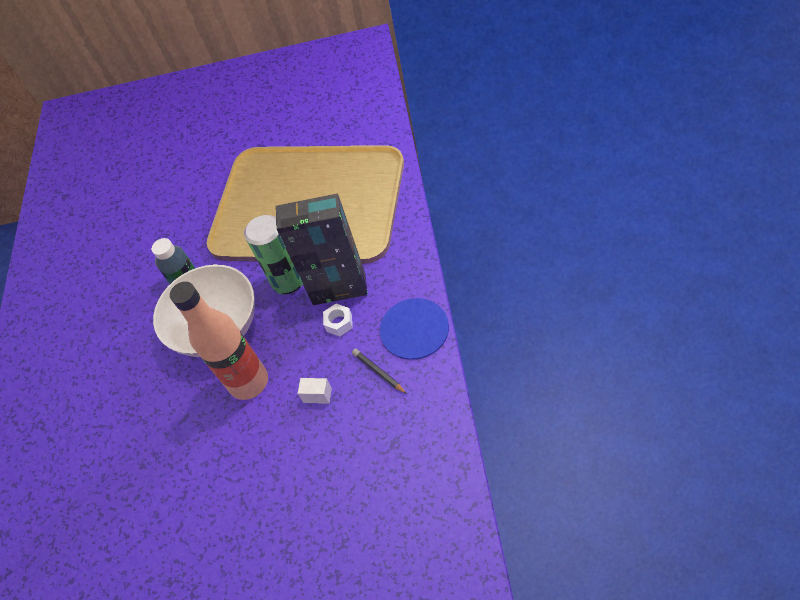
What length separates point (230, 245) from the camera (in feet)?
3.79

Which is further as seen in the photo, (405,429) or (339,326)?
(339,326)

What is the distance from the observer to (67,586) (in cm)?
89.6

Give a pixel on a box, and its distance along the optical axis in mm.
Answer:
(322, 248), 960 mm

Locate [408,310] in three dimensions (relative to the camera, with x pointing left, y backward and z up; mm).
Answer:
(-12, -1035, -15)

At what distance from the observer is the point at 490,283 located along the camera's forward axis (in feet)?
5.82

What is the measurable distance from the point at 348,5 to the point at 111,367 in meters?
0.80

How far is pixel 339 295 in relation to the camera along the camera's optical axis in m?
1.06

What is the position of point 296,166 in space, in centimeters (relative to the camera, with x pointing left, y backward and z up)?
(17.9, -123.1, 23.1)

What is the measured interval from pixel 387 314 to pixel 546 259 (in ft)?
2.80

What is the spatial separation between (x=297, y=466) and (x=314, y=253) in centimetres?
28.4

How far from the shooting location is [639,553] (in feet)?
4.54

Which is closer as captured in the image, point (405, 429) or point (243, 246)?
point (405, 429)

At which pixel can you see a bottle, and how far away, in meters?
(171, 259), 1.061 meters

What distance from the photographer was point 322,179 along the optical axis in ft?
3.95

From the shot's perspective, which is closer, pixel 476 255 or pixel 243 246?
pixel 243 246

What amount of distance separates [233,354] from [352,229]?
0.32m

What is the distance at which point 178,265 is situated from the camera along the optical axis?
106.9cm

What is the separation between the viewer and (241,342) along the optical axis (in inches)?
36.24
